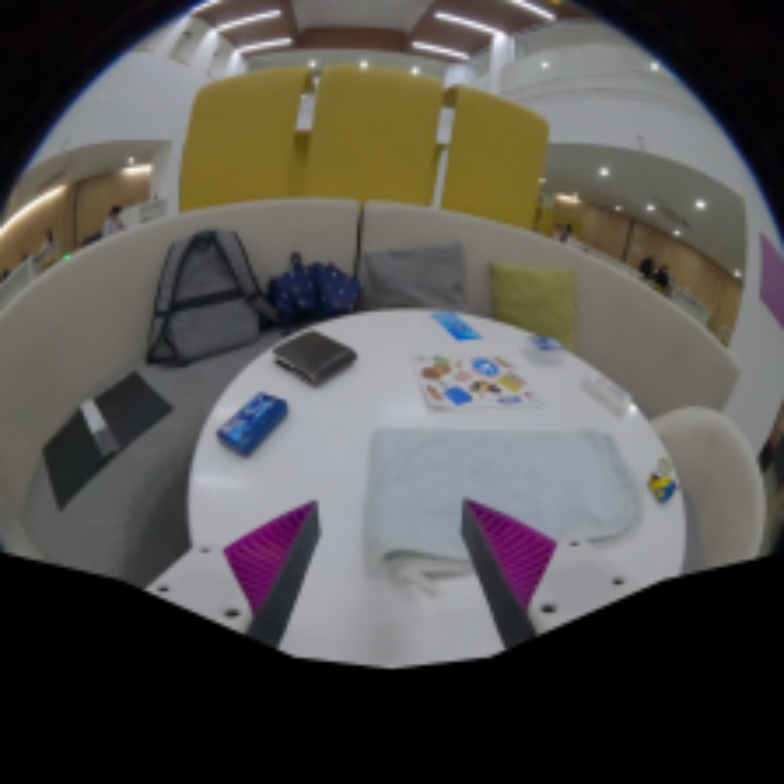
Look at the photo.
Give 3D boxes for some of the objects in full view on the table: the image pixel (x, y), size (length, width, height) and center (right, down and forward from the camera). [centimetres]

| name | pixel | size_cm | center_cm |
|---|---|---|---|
| light blue towel | [565, 484] | [40.0, 18.6, 2.9] | [17.3, 11.2, 33.5] |
| blue tissue pack | [253, 425] | [9.2, 5.0, 2.4] | [-17.6, 4.3, 36.3] |

